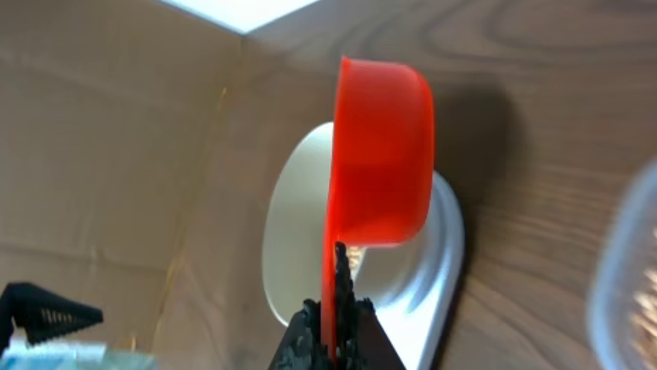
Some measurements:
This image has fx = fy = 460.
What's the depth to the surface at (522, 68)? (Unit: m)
0.355 meters
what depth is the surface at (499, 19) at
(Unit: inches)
15.3 inches
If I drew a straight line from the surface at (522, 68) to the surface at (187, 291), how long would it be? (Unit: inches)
32.0 inches
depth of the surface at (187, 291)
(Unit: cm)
95.8 centimeters
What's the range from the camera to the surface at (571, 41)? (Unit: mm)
324 millimeters
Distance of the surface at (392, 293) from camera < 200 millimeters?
no
